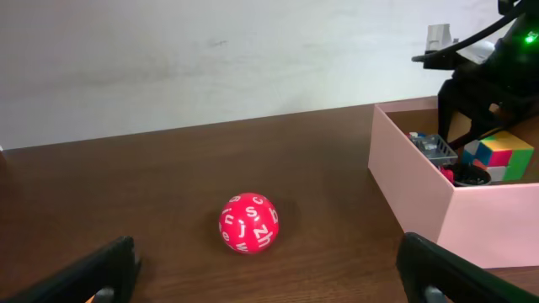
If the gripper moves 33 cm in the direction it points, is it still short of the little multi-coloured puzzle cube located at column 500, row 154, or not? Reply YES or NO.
NO
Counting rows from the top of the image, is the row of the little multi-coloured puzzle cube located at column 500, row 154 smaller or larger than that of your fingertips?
smaller
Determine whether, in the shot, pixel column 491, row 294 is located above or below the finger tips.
below
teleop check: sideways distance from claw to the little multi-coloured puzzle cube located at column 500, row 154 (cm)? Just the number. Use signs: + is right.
29.0
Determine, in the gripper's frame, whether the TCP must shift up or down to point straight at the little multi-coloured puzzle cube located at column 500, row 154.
down
